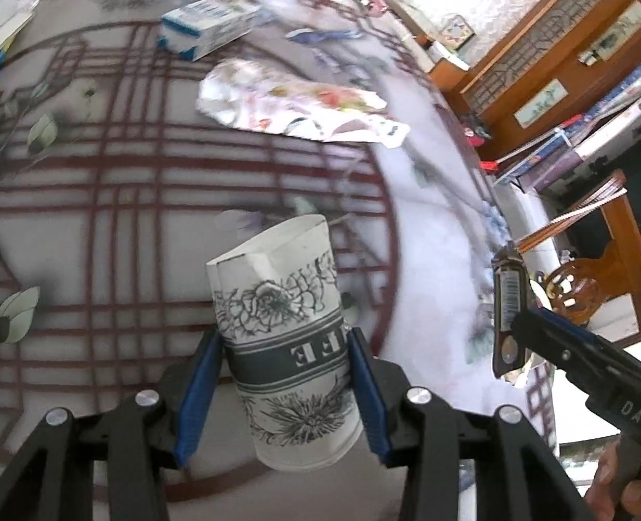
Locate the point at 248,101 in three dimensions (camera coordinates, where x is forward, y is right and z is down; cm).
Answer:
(22.8, -5.5, -12.7)

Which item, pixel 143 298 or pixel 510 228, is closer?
pixel 143 298

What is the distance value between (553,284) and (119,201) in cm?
89.8

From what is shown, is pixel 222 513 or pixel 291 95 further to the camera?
pixel 291 95

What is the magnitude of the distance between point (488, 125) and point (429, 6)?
150.5 centimetres

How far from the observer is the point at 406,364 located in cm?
22.8

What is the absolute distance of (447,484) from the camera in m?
0.050

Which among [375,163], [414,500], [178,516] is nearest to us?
[414,500]

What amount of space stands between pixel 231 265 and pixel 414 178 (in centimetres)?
27.1

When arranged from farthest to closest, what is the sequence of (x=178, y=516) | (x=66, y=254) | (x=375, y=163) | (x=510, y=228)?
1. (x=510, y=228)
2. (x=375, y=163)
3. (x=66, y=254)
4. (x=178, y=516)

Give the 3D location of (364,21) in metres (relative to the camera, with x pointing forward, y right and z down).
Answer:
(0.485, 0.099, -0.454)

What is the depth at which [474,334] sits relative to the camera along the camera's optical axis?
0.279 meters

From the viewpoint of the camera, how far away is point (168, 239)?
17.9 cm

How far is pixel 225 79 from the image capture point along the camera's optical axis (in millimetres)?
188

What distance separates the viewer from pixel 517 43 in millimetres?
1676

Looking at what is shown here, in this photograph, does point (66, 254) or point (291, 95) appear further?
point (291, 95)

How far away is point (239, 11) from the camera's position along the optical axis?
0.255 m

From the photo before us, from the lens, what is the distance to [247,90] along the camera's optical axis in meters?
0.196

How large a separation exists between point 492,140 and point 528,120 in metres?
0.368

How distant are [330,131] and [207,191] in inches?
4.97

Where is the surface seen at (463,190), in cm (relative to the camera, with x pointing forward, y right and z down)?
(36.9, 18.3, -8.7)

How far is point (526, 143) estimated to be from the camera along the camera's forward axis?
5.689 feet

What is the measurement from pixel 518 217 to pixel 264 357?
8.798 ft
